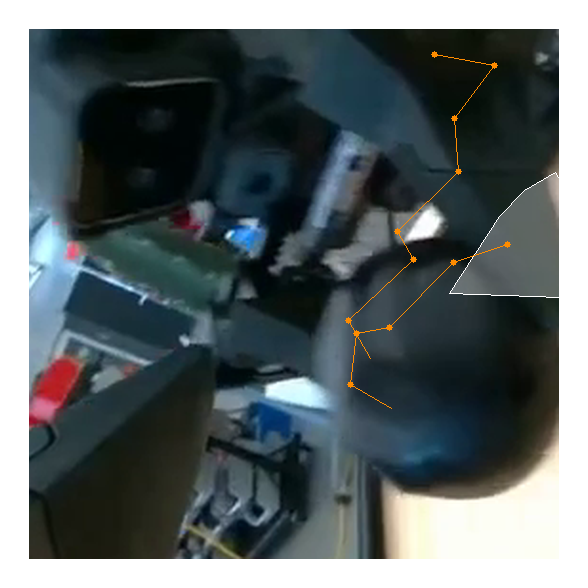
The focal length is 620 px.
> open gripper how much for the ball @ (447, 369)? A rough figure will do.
about 2 inches
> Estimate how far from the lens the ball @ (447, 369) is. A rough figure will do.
about 5 inches
